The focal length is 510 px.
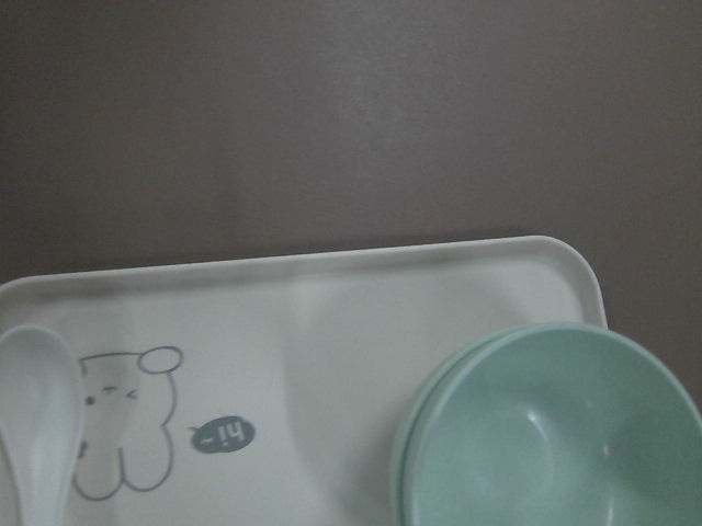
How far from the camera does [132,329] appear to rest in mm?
232

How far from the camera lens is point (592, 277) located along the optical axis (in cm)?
27.7

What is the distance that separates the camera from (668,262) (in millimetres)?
303

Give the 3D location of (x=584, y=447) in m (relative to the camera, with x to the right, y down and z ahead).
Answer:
(0.111, 0.087, 0.243)

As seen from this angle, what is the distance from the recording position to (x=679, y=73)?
32.6 centimetres

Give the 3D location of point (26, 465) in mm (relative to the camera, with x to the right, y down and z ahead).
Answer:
(-131, 81, 205)

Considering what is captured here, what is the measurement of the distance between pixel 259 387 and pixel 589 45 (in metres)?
0.280

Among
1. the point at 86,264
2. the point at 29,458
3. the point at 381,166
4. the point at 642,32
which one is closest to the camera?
the point at 29,458

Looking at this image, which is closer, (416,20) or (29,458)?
(29,458)

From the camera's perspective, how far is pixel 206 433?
233 mm

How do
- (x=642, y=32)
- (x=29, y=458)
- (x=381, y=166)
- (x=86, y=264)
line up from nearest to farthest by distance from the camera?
(x=29, y=458) < (x=86, y=264) < (x=381, y=166) < (x=642, y=32)

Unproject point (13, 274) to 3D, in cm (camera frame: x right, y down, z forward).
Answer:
(-14.9, 0.4, 22.5)

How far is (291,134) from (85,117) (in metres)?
0.097

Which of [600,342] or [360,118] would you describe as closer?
[600,342]

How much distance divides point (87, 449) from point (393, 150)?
204mm

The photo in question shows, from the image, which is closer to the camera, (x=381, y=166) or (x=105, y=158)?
(x=105, y=158)

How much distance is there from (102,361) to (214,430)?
0.192ft

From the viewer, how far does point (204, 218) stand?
0.809ft

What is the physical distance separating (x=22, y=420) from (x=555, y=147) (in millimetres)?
298

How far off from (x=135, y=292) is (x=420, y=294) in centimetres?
13.8

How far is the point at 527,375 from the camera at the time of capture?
239 mm

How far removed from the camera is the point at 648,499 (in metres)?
0.227

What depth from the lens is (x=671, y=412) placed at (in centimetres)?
22.3
